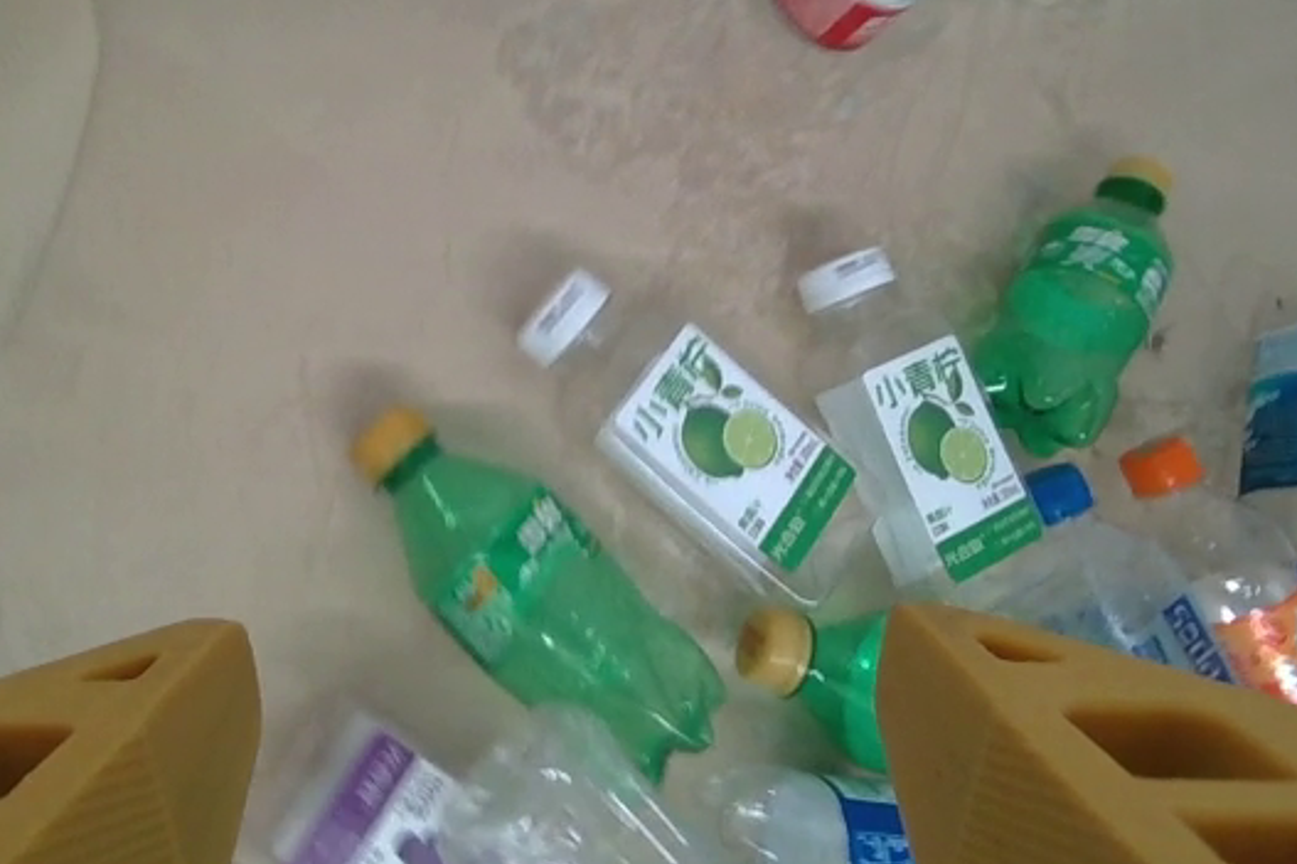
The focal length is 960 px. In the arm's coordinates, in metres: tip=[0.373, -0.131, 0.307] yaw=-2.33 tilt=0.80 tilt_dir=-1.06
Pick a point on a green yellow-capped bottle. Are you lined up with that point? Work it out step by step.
Green yellow-capped bottle: at (537, 594)
Going straight down, the gripper lands at: (332, 611)
Gap right in the image ≈ 0.063 m
Gap up in the image ≈ 0.006 m
Image right, in the arm's axes = (cos(yaw), sin(yaw)) = (cos(-2.33), sin(-2.33)) = (-0.688, -0.725)
Image up, in the arm's axes = (-sin(yaw), cos(yaw)) = (0.725, -0.688)
Move = gap right × image right + gap up × image up = 0.063 × (-0.688, -0.725) + 0.006 × (0.725, -0.688) = (-0.039, -0.050) m
Goal = tip + move = (0.373, -0.131) + (-0.039, -0.050) = (0.334, -0.181) m
Length of the move = √((-0.039)² + (-0.050)²) = 0.063 m
Lined up (within 0.02 m)? 0.063 ≥ 0.02, so no
